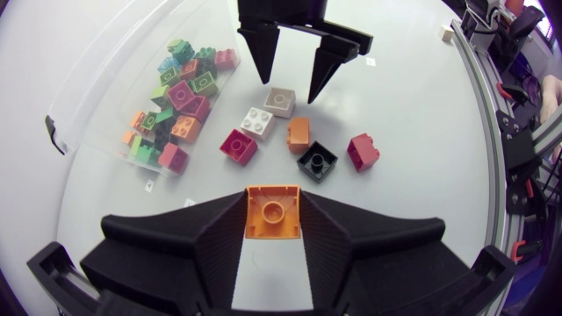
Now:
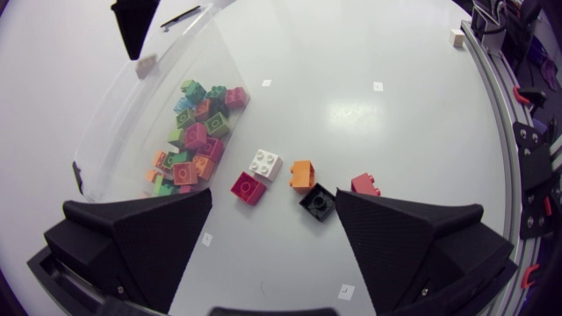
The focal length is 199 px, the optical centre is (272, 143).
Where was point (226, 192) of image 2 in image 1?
[214, 152]
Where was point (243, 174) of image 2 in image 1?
[234, 131]
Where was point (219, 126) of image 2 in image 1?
[208, 85]
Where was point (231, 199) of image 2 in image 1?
[219, 158]
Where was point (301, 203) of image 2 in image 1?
[299, 161]
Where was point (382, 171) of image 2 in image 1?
[376, 136]
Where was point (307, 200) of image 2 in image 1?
[305, 158]
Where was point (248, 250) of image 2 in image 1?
hidden
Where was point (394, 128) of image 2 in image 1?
[387, 99]
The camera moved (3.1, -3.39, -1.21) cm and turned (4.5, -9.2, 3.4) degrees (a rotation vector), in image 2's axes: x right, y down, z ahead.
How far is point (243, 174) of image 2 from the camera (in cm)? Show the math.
Same point in image 1: (234, 131)
Lens distortion: small
Without the rotation = (234, 131) rotated by (-4.5, 9.2, -3.4) degrees = (266, 148)
Disparity in y = 148 − 174 = -26 px
Pixels from centre = 148 − 143 = 5 px
Depth = (focal length × move down − pixels from centre × move ahead) ÷ disparity = (199 × (-3.39) − 5 × (-1.21)) ÷ (-26) = (-674.61 − (-6.05)) ÷ (-26) = -668.56 ÷ (-26) = 25.7 cm
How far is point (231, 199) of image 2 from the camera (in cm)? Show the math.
Same point in image 1: (219, 158)
Lens distortion: small
Without the rotation = (219, 158) rotated by (-4.5, 9.2, -3.4) degrees = (253, 175)
Disparity in y = 175 − 199 = -24 px
Pixels from centre = 175 − 143 = 32 px
Depth = (focal length × move down − pixels from centre × move ahead) ÷ disparity = (199 × (-3.39) − 32 × (-1.21)) ÷ (-24) = (-674.61 − (-38.72)) ÷ (-24) = -635.89 ÷ (-24) = 26.5 cm
